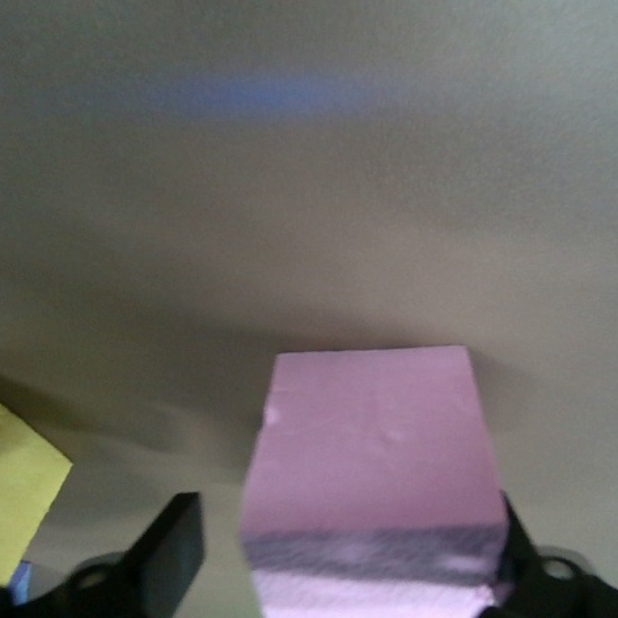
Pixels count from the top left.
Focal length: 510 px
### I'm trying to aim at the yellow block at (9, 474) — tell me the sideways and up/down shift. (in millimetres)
The end effector points straight at the yellow block at (9, 474) after shifting 109 mm left and 8 mm up.

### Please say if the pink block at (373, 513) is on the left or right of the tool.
The pink block at (373, 513) is positioned to the gripper's right.

